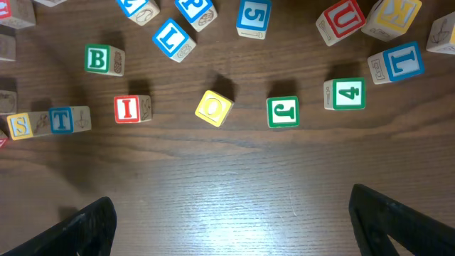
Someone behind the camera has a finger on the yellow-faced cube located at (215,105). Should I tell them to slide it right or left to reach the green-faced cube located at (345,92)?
right

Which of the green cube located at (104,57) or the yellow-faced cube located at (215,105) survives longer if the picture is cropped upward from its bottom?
the green cube

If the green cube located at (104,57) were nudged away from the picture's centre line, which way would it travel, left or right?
left

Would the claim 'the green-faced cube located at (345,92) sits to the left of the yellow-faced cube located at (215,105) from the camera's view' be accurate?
no

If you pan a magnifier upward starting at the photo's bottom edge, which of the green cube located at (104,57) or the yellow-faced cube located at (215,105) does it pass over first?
the yellow-faced cube

